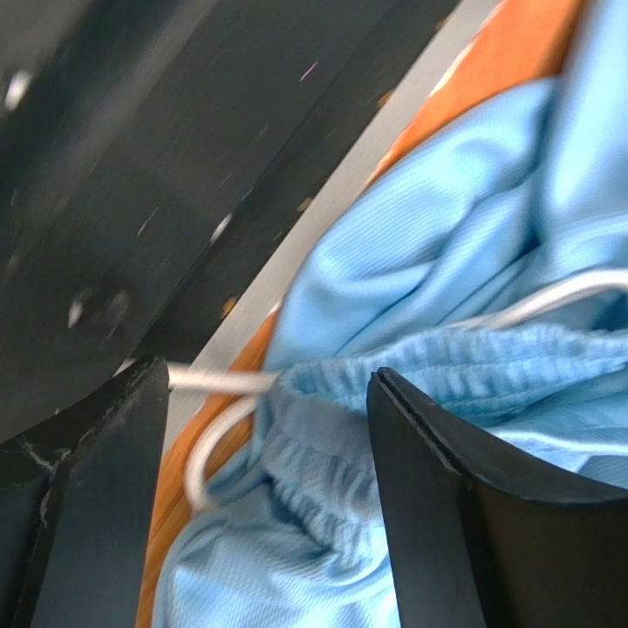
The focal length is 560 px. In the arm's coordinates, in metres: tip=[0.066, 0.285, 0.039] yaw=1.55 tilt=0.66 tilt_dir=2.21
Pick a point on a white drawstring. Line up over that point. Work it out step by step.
White drawstring: pixel (225, 382)
Where the gripper would land: (217, 327)
Error right in the picture ≈ -0.001 m
Error up in the picture ≈ -0.017 m
Picture right, in the arm's axes = (cos(yaw), sin(yaw)) = (cos(1.55), sin(1.55)) = (0.021, 1.000)
Picture up, in the arm's axes = (-sin(yaw), cos(yaw)) = (-1.000, 0.021)
Move = error right × picture right + error up × picture up = -0.001 × (0.021, 1.000) + (-0.017) × (-1.000, 0.021) = (0.017, -0.001) m
Target = tip + move = (0.066, 0.285) + (0.017, -0.001) = (0.083, 0.284) m
Distance to move = √(0.017² + (-0.001)²) = 0.017 m
Already lined up (within 0.02 m)? 0.017 < 0.02, so yes
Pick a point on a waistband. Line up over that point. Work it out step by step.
Waistband: pixel (453, 372)
Where the gripper would land: (217, 327)
Error right in the picture ≈ 0.056 m
Error up in the picture ≈ -0.011 m
Picture right, in the arm's axes = (cos(yaw), sin(yaw)) = (cos(1.55), sin(1.55)) = (0.021, 1.000)
Picture up, in the arm's axes = (-sin(yaw), cos(yaw)) = (-1.000, 0.021)
Move = error right × picture right + error up × picture up = 0.056 × (0.021, 1.000) + (-0.011) × (-1.000, 0.021) = (0.012, 0.056) m
Target = tip + move = (0.066, 0.285) + (0.012, 0.056) = (0.078, 0.341) m
Distance to move = √(0.012² + 0.056²) = 0.057 m
Already lined up (within 0.02 m)? 0.057 ≥ 0.02, so no
